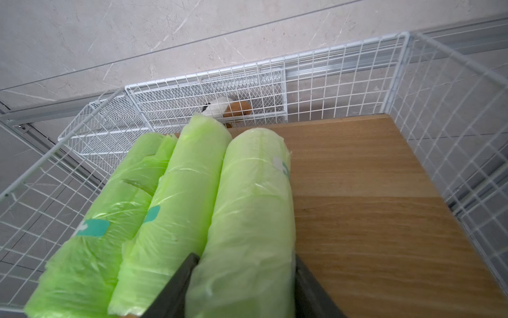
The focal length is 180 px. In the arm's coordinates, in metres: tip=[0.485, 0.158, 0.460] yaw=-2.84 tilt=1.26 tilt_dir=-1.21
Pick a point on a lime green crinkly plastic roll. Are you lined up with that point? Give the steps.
Lime green crinkly plastic roll: at (73, 293)
Spot straight below the gripper: (255, 278)
Gap right in the image ~ -0.092 m
Gap up in the image ~ -0.012 m
Image right, in the arm's axes = (cos(yaw), sin(yaw)) = (cos(-2.84), sin(-2.84)) = (-0.955, -0.297)
Image up, in the arm's axes = (-sin(yaw), cos(yaw)) = (0.297, -0.955)
Move = gap right * image right + gap up * image up = -0.092 * (-0.955, -0.297) + (-0.012) * (0.297, -0.955) = (0.084, 0.039) m
Goal = tip + move = (0.485, 0.158) + (0.084, 0.039) = (0.569, 0.197) m
Length of the move = sqrt(0.084**2 + 0.039**2) = 0.093 m
Lined up (within 0.02 m)? 0.093 >= 0.02, so no
